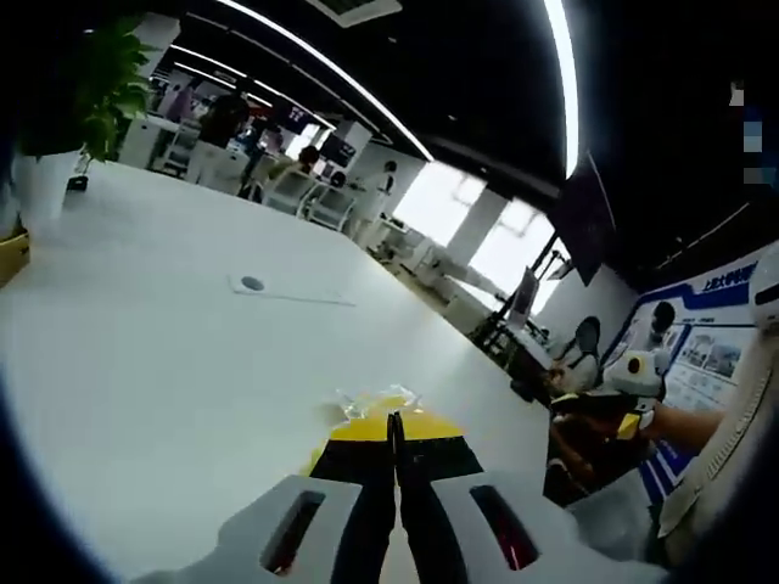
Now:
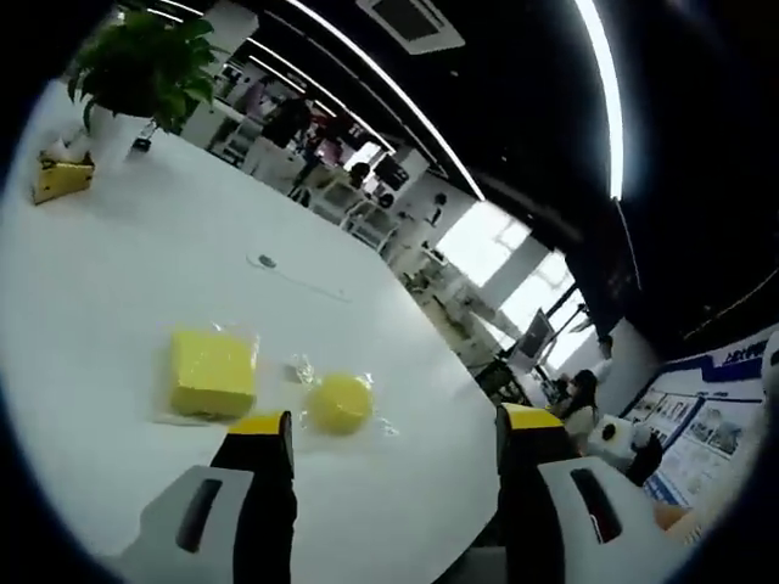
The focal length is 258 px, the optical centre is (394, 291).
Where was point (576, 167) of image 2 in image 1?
[527, 117]
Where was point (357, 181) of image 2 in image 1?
[306, 166]
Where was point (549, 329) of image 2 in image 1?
[535, 282]
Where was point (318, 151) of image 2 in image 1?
[260, 143]
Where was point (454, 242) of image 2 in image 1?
[410, 207]
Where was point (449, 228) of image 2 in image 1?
[404, 193]
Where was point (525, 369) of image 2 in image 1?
[519, 326]
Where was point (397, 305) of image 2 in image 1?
[389, 291]
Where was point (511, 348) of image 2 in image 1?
[504, 308]
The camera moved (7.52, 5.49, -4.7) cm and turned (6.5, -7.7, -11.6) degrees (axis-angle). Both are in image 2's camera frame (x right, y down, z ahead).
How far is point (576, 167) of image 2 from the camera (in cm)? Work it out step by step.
In image 1: (527, 117)
Lens distortion: too large to triangulate
Estimated depth: about 228.1 cm
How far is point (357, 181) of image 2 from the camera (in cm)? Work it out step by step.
In image 1: (306, 166)
Lens distortion: too large to triangulate
Estimated depth: about 249.9 cm
